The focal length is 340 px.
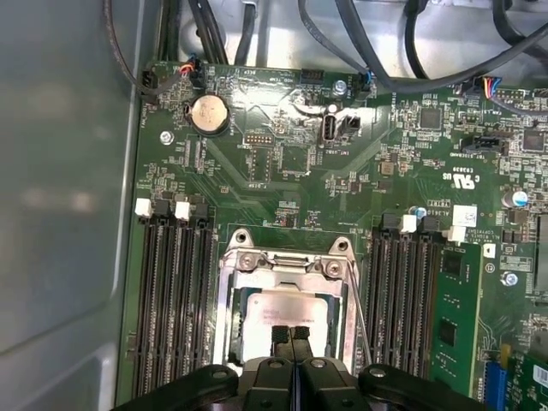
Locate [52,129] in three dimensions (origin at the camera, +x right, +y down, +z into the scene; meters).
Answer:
(-0.080, -0.029, 0.123)

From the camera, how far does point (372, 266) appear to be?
0.604ft

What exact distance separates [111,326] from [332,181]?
0.142m

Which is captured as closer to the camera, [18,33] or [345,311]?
[18,33]

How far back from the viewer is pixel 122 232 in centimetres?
18.3

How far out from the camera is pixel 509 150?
0.187 m

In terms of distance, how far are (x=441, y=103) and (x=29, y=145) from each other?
7.70 inches

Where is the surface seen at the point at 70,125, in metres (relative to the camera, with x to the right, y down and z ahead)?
(-0.080, -0.033, 0.133)

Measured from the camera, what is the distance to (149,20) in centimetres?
19.4

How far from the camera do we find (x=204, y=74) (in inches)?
7.33

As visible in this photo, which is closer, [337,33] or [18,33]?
[18,33]

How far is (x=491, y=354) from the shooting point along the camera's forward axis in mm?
184

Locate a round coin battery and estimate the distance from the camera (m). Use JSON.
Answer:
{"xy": [210, 114], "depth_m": 0.184}

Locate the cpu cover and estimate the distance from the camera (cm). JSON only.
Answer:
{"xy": [291, 277], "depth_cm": 18.0}

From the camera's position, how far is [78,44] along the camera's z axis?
0.439ft

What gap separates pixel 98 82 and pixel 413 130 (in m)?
0.161

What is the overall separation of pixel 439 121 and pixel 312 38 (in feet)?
0.292

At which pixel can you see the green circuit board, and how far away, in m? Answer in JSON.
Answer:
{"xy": [282, 180], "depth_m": 0.188}

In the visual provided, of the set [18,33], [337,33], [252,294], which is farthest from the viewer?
[337,33]

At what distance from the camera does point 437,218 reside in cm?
16.9
